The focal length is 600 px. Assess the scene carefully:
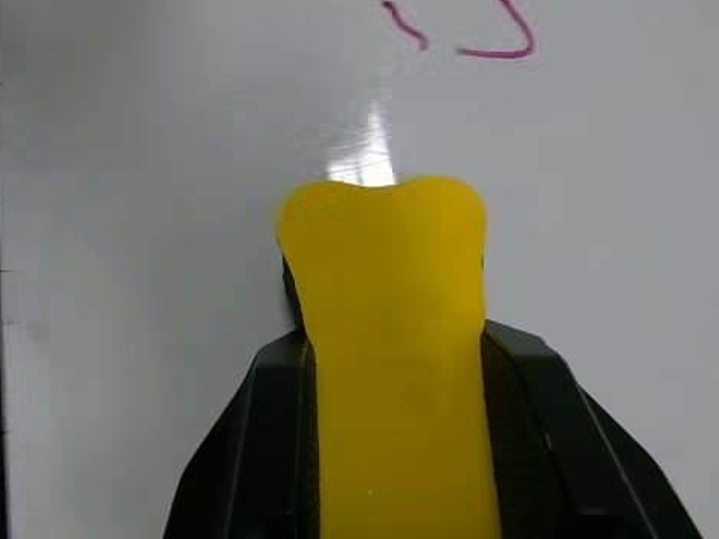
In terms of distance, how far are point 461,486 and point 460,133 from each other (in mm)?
86

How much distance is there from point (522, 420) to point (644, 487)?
0.58 inches

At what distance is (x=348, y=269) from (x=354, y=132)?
55 mm

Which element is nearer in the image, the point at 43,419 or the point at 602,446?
the point at 602,446

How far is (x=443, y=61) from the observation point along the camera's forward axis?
15.0cm

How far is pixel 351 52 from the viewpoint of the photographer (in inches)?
5.88

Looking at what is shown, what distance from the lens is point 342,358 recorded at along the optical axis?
92 mm

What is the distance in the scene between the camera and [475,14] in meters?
0.154

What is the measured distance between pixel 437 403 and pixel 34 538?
3.20 inches

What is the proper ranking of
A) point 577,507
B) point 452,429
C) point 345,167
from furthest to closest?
point 345,167
point 452,429
point 577,507

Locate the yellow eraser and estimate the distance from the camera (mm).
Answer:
(393,342), 92 mm

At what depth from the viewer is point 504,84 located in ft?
0.486

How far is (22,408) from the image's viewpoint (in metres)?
0.115

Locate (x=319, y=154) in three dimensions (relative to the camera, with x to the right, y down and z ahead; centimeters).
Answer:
(-0.9, -2.6, 13.9)

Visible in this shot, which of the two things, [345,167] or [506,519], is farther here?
[345,167]

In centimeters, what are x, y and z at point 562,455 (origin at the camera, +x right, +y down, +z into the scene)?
(2.2, 2.0, 6.5)

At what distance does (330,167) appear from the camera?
0.138 m

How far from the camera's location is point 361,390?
3.53 inches
